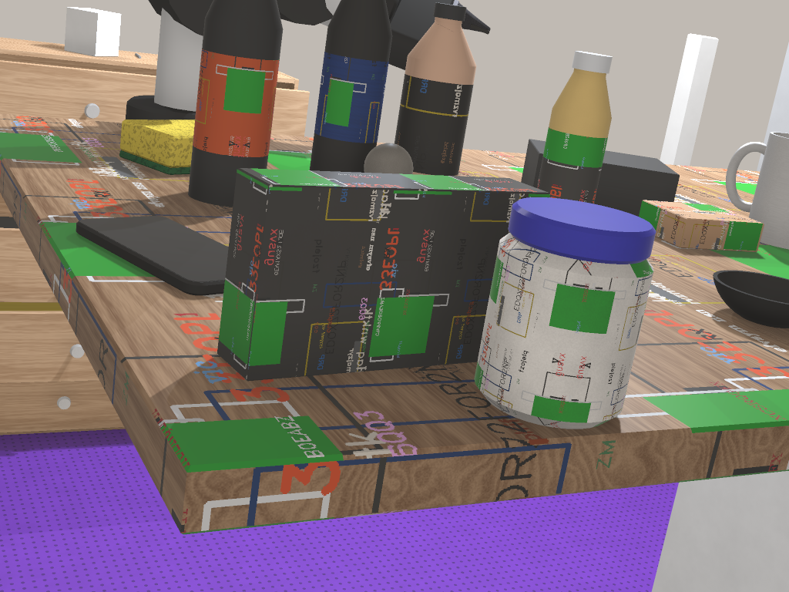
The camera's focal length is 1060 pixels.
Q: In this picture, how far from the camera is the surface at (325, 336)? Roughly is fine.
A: 51 centimeters.
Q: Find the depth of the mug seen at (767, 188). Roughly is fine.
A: 101 centimeters.
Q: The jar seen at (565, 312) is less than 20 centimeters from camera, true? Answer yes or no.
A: No.
